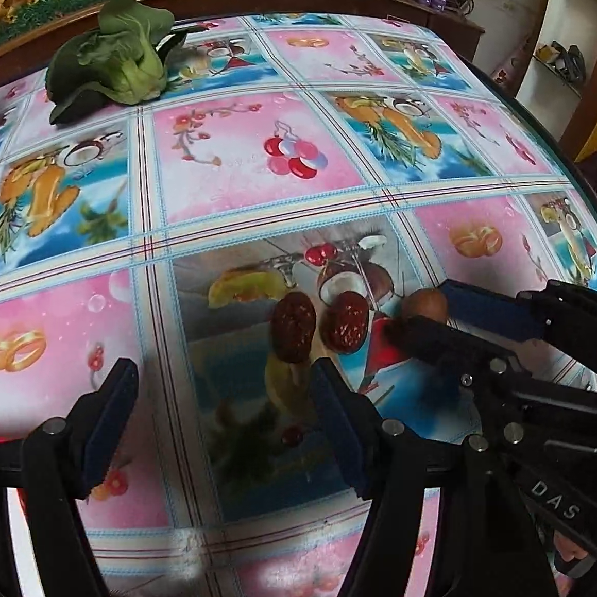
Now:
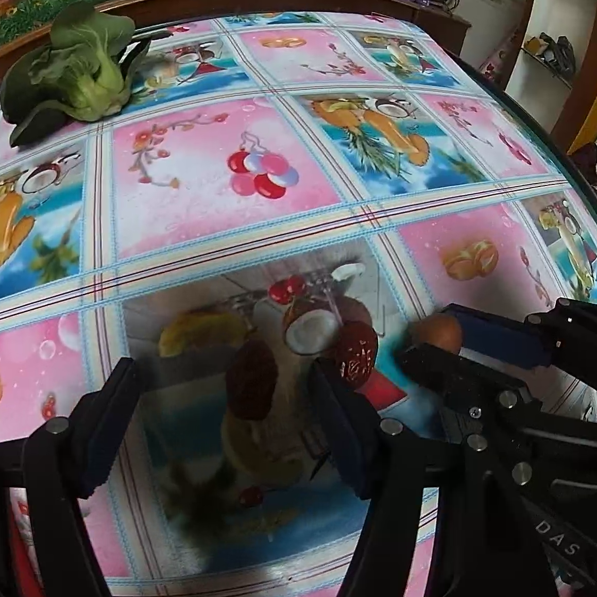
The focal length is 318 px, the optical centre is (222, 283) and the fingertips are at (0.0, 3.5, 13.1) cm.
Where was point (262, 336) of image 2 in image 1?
[301, 291]
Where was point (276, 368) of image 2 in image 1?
[314, 319]
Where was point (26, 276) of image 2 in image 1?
[73, 238]
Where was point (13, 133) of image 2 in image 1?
[54, 111]
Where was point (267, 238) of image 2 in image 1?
[302, 211]
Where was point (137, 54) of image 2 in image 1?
[174, 45]
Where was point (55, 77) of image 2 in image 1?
[102, 59]
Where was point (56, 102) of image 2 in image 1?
[98, 84]
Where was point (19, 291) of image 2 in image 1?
[65, 252]
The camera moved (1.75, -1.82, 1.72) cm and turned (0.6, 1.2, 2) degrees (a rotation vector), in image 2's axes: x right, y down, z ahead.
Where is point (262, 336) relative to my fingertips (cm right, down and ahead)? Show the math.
Same point in image 1: (301, 291)
Lens distortion: small
Corrected for the turn = (301, 291) rotated by (-0.6, -1.2, -2) degrees = (294, 292)
Parallax in y = 292 − 336 = -44 px
Pixels from centre = 292 − 283 = 9 px
Depth = (focal length × move down − pixels from centre × move ahead) / parallax = (318 × (-1.82) − 9 × 1.72) / (-44) = (-578.76 − 15.48) / (-44) = -594.24 / (-44) = 13.5 cm
Right of the camera = (x − centre x) × depth / focal length = (262 − 222) × 13.5 / 318 = 1.7 cm
Down from the camera = (y − centre y) × depth / focal length = (336 − 283) × 13.5 / 318 = 2.2 cm
Offset = (right, down, depth) − fingertips = (1.7, 2.2, 13.5) − (0.0, 3.5, 13.1) = (1.7, -1.3, 0.4) cm
Between the fingers? maybe
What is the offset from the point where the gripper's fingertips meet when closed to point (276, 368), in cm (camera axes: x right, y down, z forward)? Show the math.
Same point in image 1: (314, 319)
Lens distortion: small
Corrected for the turn = (314, 319) rotated by (-0.6, -1.2, -2) degrees = (308, 319)
Parallax in y = 319 − 368 = -49 px
Pixels from centre = 319 − 283 = 36 px
Depth = (focal length × move down − pixels from centre × move ahead) / parallax = (318 × (-1.82) − 36 × 1.72) / (-49) = (-578.76 − 61.92) / (-49) = -640.68 / (-49) = 13.1 cm
Right of the camera = (x − centre x) × depth / focal length = (276 − 222) × 13.1 / 318 = 2.2 cm
Down from the camera = (y − centre y) × depth / focal length = (368 − 283) × 13.1 / 318 = 3.5 cm
Offset = (right, down, depth) − fingertips = (2.2, 3.5, 13.1) − (0.0, 3.5, 13.1) = (2.2, 0.0, 0.0) cm
Between the fingers? maybe
